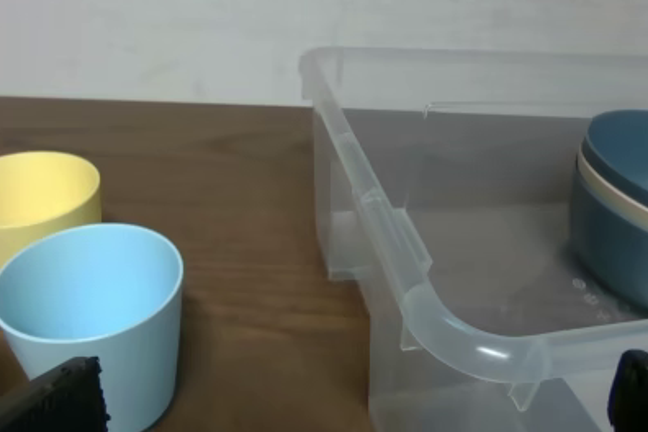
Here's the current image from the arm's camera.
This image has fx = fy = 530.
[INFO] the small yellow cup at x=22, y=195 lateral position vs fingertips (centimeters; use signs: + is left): 19
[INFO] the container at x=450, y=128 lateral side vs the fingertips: right
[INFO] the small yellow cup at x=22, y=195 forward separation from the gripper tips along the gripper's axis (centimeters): 21
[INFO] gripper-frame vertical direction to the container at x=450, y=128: down
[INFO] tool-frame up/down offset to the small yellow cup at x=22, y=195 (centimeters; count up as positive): -7
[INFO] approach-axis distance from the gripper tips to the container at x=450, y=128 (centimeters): 33
